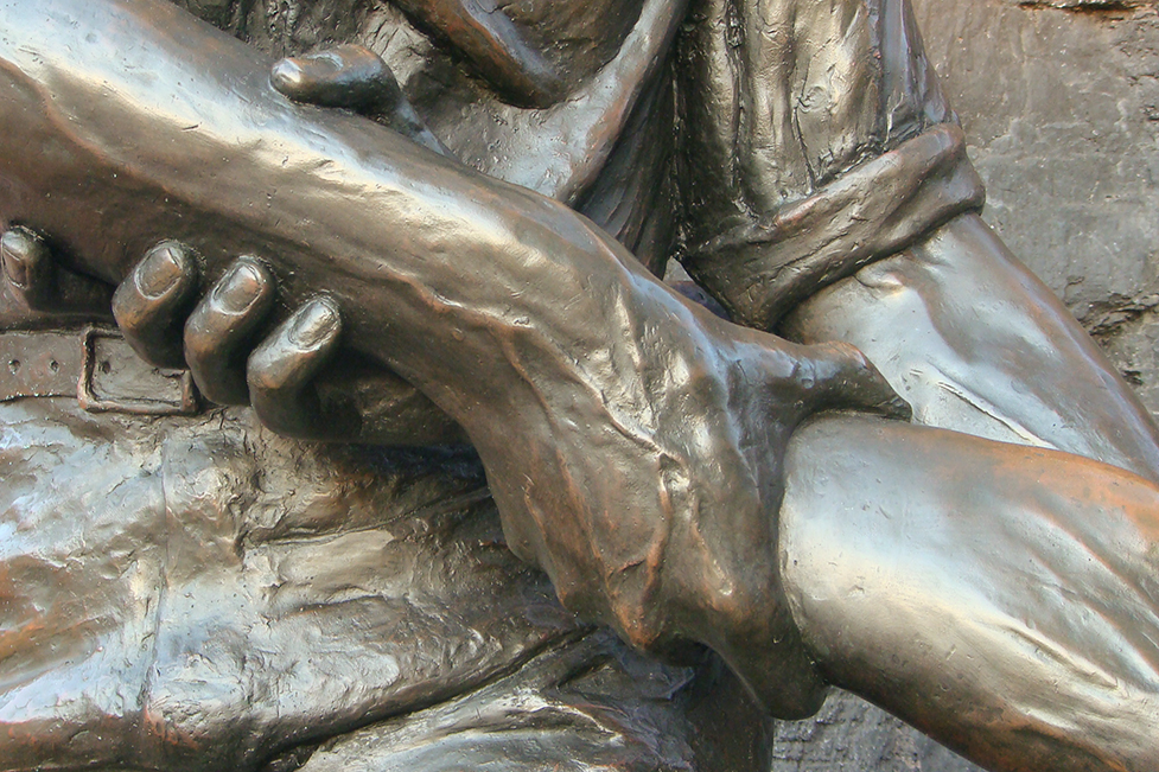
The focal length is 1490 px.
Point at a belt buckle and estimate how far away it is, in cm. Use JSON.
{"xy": [129, 380], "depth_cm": 70.7}
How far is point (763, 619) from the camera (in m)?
0.558
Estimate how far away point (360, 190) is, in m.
0.584
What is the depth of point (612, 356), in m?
0.571
